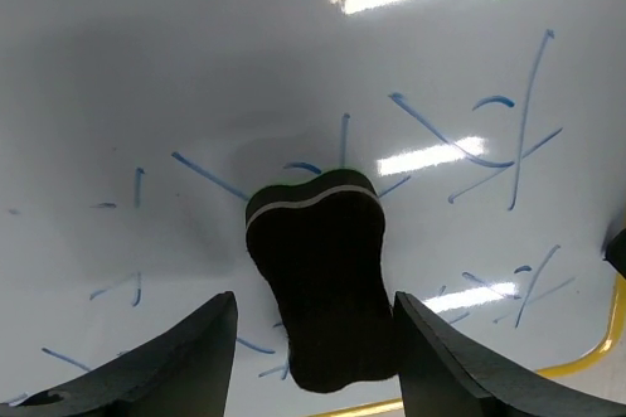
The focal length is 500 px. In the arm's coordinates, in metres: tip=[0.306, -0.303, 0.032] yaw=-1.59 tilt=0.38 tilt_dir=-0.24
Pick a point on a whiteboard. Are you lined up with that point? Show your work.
Whiteboard: pixel (112, 87)
Spot straight below the gripper: (297, 303)
Error right in the picture ≈ -0.046 m
Error up in the picture ≈ 0.061 m
Picture right, in the arm's axes = (cos(yaw), sin(yaw)) = (cos(-1.59), sin(-1.59)) = (-0.019, -1.000)
Picture up, in the arm's axes = (-sin(yaw), cos(yaw)) = (1.000, -0.019)
Move = error right × picture right + error up × picture up = -0.046 × (-0.019, -1.000) + 0.061 × (1.000, -0.019) = (0.062, 0.045) m
Goal = tip + move = (0.306, -0.303) + (0.062, 0.045) = (0.368, -0.258) m
Length of the move = √(0.062² + 0.045²) = 0.077 m
Lined up (within 0.02 m)? 0.077 ≥ 0.02, so no
